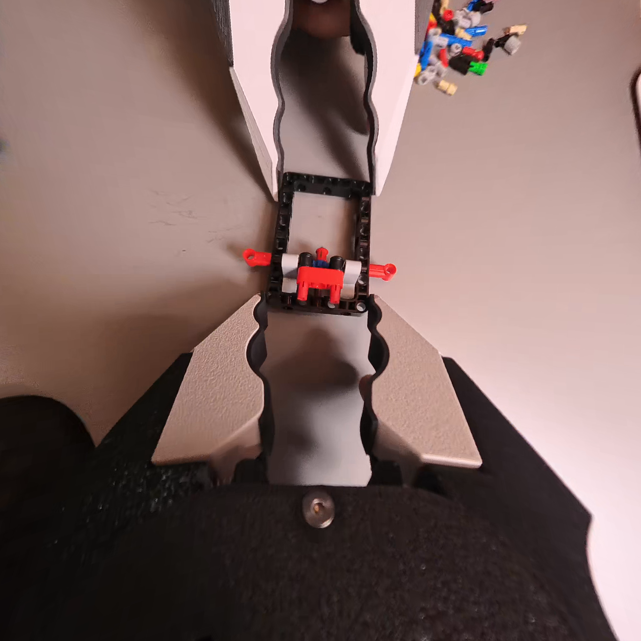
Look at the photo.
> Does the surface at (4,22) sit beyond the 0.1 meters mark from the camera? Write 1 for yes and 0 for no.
1
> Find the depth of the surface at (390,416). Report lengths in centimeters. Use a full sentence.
In this image, the depth of the surface at (390,416) is roughly 7.1 centimeters.
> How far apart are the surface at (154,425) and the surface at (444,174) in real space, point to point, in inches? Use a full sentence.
The Euclidean distance from the surface at (154,425) to the surface at (444,174) measures 8.4 inches.
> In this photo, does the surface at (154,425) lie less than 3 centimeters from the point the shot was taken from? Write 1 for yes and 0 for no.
0
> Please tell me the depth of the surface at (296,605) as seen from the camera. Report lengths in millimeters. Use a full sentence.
The estimated depth of the surface at (296,605) from the camera is 39 millimeters.
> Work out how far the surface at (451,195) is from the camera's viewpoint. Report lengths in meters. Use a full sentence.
The surface at (451,195) has a depth from the camera of 0.181 meters.
